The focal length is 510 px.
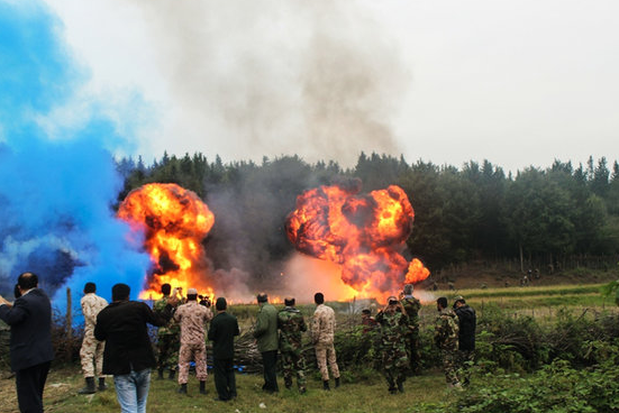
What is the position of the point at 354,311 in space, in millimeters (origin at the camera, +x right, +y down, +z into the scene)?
(2075, 4858, 23512)

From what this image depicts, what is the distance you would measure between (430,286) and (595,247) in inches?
934

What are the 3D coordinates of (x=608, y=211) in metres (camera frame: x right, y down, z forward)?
(46.30, 0.80, 79.42)

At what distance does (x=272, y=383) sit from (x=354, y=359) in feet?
10.4

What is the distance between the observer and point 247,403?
10908mm

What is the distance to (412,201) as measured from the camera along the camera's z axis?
5924 cm

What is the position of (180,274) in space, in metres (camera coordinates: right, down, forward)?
(-7.46, 3.93, 29.35)

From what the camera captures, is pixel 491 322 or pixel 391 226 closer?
pixel 491 322

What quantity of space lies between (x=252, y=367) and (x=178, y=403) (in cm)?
389

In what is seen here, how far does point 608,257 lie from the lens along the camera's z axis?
58.2m

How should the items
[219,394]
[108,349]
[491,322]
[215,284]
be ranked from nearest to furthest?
1. [108,349]
2. [219,394]
3. [491,322]
4. [215,284]

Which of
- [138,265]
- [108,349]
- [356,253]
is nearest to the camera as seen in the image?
[108,349]

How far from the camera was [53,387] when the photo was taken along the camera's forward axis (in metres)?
11.4

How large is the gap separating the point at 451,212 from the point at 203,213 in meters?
38.5

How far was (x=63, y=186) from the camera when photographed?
2558 centimetres

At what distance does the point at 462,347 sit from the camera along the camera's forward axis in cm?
1193

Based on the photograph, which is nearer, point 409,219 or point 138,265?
point 138,265

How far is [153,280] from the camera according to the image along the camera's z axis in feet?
92.8

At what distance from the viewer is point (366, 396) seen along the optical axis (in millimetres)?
11816

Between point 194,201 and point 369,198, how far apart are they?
36.3 feet

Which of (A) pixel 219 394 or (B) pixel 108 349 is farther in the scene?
(A) pixel 219 394

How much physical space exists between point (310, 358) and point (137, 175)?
140ft

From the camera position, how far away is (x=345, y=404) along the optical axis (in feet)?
36.5
